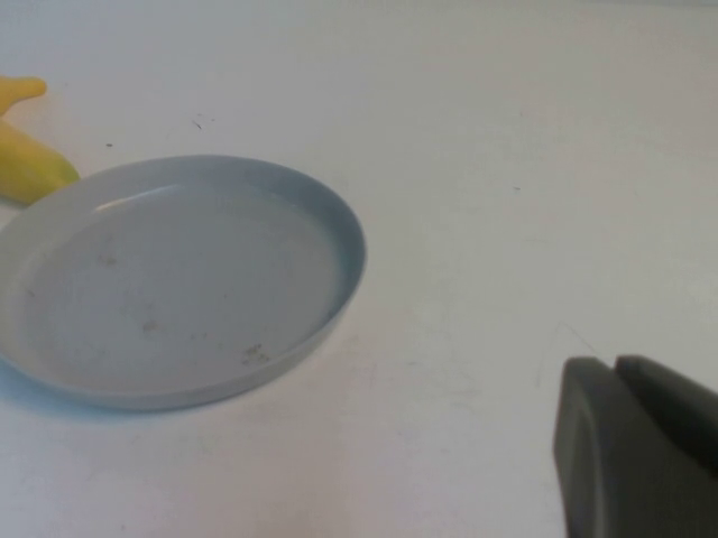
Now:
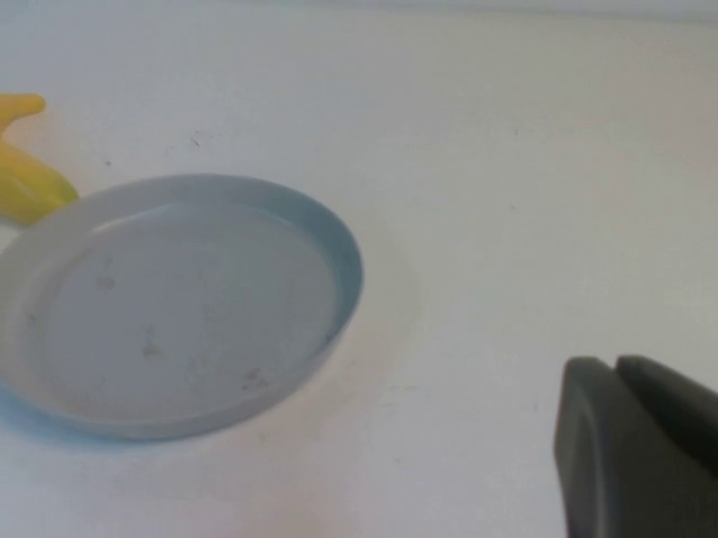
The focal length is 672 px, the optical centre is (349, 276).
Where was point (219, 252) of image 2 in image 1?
[220, 232]
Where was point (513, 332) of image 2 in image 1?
[516, 313]
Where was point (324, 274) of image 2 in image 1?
[326, 254]
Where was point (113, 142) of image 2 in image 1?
[115, 125]
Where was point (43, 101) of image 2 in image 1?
[44, 84]
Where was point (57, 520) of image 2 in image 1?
[53, 492]
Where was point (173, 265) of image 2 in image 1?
[173, 244]
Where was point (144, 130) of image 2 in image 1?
[145, 113]
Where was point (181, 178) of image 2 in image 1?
[182, 159]
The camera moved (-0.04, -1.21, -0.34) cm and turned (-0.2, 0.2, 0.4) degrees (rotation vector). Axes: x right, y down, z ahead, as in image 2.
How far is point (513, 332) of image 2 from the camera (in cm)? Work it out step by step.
Same point in image 1: (516, 313)
Lens distortion: small
With the camera's turn undone = (516, 313) rotated by (0.2, -0.2, -0.4) degrees = (514, 309)
Parallax in y = 309 - 332 = -23 px
Pixels from centre = 309 - 276 = 33 px
Depth = (focal length · move down - pixels from centre · move ahead) / parallax = (672 · (-1.21) - 33 · (-0.34)) / (-23) = (-813.12 - (-11.22)) / (-23) = -801.9 / (-23) = 34.9 cm
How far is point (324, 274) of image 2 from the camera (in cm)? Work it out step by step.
Same point in image 1: (326, 254)
Lens distortion: small
With the camera's turn undone = (326, 254) rotated by (0.2, -0.2, -0.4) degrees = (323, 252)
Parallax in y = 252 - 274 = -22 px
Pixels from centre = 252 - 276 = -24 px
Depth = (focal length · move down - pixels from centre · move ahead) / parallax = (672 · (-1.21) - (-24) · (-0.34)) / (-22) = (-813.12 - 8.16) / (-22) = -821.28 / (-22) = 37.3 cm
